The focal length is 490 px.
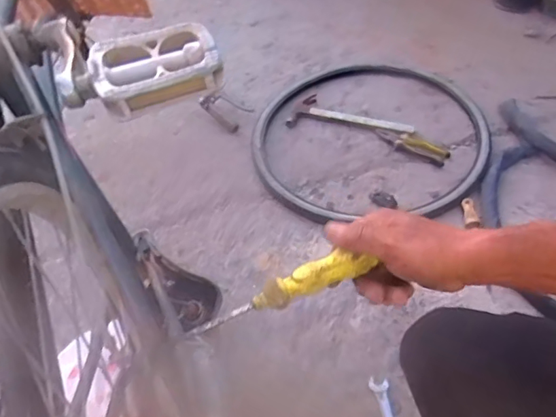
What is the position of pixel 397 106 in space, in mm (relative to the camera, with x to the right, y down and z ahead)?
(331, -283, 1294)

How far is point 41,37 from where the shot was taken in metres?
0.506

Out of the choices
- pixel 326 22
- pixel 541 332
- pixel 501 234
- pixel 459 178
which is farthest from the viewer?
pixel 326 22

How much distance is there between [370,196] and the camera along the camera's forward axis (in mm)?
1103

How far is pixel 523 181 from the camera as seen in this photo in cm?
106.0

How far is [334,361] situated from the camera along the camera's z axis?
875 mm

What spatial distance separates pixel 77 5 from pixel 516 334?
106.8 cm

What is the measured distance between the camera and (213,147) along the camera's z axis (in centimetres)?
126.1

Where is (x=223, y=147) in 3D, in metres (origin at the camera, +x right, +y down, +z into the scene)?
(-0.133, -0.157, 1.263)

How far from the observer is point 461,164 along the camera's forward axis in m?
1.125

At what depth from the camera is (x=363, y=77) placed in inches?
53.01

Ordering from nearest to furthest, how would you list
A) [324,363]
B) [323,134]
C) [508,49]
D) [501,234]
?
[501,234], [324,363], [323,134], [508,49]

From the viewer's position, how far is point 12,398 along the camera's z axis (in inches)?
16.69

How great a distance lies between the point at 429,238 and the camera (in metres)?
0.390

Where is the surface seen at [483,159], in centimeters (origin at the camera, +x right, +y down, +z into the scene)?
(49.3, -11.8, 110.1)

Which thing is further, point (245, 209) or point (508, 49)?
point (508, 49)

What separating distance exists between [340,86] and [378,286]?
101.5 centimetres

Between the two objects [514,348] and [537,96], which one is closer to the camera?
[514,348]

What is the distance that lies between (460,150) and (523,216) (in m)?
0.239

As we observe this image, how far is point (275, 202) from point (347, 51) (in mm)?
615

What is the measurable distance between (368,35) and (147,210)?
898mm

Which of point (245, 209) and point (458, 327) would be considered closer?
point (458, 327)

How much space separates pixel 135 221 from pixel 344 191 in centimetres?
47.6
